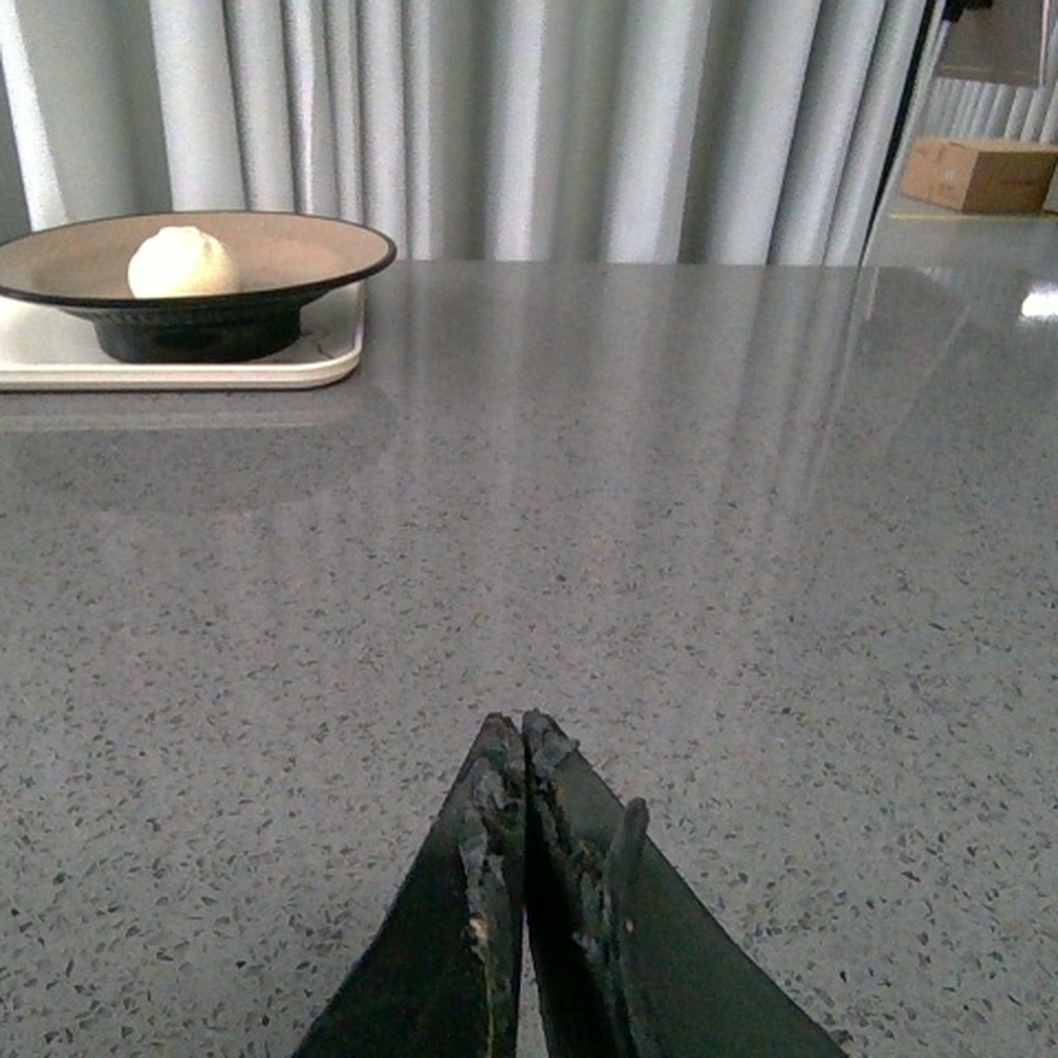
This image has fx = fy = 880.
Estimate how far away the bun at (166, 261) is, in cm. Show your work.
True size ≈ 5.3 cm
Endpoints: (129, 264), (233, 258)
Size in pixels = √((233 − 129)² + (264 − 258)²) = 104 px
Depth = focal length × true size / size in pixels = 880 × 5.3 / 104 = 44.8 cm
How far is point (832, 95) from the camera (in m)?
0.638
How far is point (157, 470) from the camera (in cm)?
35.9
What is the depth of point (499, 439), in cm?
39.3
